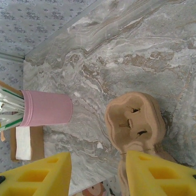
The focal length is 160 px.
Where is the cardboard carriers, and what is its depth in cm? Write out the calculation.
Pixel: (135, 116)
Edge pixels: (114, 147), (163, 136)
Size in pixels = √((163 - 114)² + (147 - 136)²) = 50 px
Real size ≈ 9.4 cm
Depth = focal length · real size / size in pixels = 160 · 9.4 / 50 = 30.1 cm
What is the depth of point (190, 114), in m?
0.289
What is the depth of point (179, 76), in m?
0.307
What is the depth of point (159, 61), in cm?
33.6
